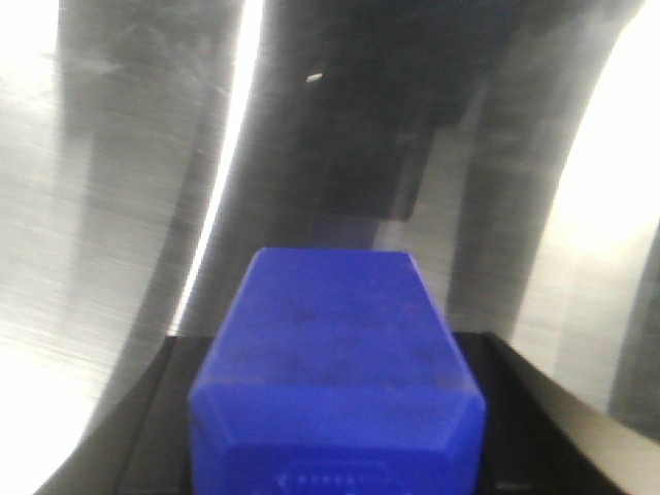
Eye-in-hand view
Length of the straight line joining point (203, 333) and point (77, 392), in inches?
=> Roughly 2.3 inches
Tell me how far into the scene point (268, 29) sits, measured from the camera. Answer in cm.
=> Roughly 20.7 centimetres
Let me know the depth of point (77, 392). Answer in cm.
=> Roughly 21.5 centimetres
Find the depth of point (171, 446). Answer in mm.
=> Roughly 80 millimetres
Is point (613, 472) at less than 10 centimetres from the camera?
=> Yes
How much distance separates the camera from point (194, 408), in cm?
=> Roughly 6.8 centimetres
